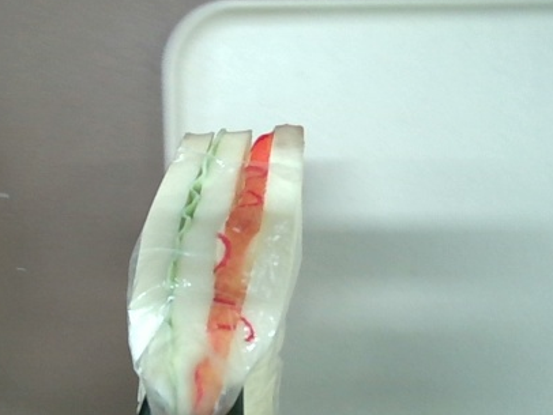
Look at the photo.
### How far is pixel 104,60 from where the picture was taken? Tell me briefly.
Pixel 104,60 sits about 27.7 centimeters away.

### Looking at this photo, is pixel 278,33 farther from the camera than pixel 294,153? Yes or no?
Yes

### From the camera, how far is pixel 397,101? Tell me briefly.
That's 27.5 centimeters.

